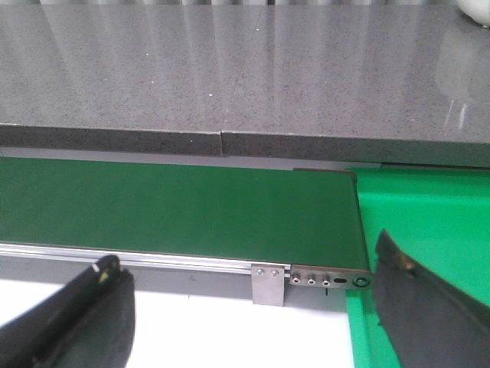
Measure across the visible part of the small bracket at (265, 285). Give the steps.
Real size ≈ 3.4 cm
Edges: (252, 285), (284, 285)
Size in pixels = 284 - 252 = 32 px
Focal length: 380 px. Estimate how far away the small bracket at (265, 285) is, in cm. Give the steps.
Distance from the camera = focal length · real size / size in pixels = 380 · 3.4 / 32 = 40.4 cm
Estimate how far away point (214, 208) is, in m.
0.438
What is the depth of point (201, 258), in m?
0.384
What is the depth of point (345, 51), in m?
0.754
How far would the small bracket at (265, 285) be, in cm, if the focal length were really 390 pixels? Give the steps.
Distance from the camera = focal length · real size / size in pixels = 390 · 3.4 / 32 = 41.4 cm
